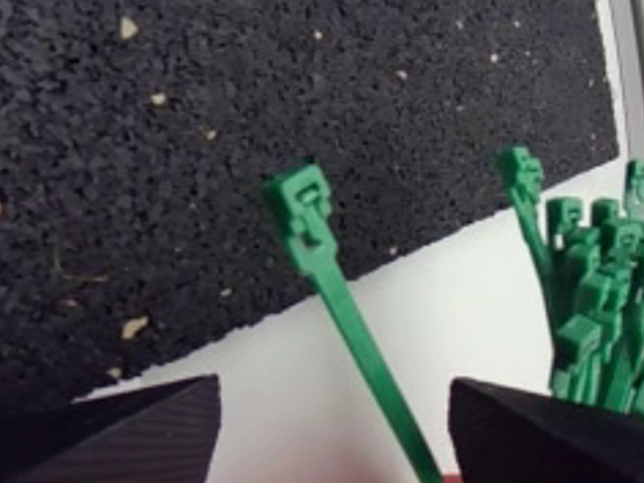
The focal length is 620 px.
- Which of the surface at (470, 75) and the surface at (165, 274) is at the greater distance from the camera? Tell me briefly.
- That would be the surface at (470, 75).
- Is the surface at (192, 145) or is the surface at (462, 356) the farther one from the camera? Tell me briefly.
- Looks like the surface at (462, 356).
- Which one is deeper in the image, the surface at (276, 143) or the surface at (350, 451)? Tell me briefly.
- The surface at (350, 451), it's more distant.
